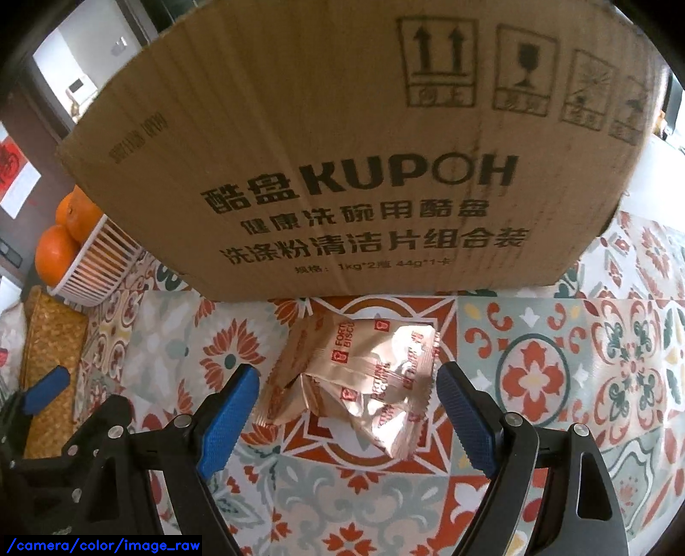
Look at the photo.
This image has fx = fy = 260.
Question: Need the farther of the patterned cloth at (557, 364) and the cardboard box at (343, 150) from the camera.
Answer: The patterned cloth

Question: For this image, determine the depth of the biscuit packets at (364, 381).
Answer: ~107mm

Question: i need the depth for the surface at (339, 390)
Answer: ~104mm

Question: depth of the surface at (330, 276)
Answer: ~131mm

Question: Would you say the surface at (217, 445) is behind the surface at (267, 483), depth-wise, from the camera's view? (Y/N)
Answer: N

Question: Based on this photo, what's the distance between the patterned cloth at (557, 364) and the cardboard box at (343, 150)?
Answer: ~153mm

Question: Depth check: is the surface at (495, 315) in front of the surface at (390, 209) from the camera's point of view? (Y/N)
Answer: N

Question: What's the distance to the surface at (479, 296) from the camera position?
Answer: ~141mm

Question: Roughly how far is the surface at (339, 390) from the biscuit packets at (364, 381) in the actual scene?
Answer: ~11mm

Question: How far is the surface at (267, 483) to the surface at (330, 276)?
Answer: ~126mm

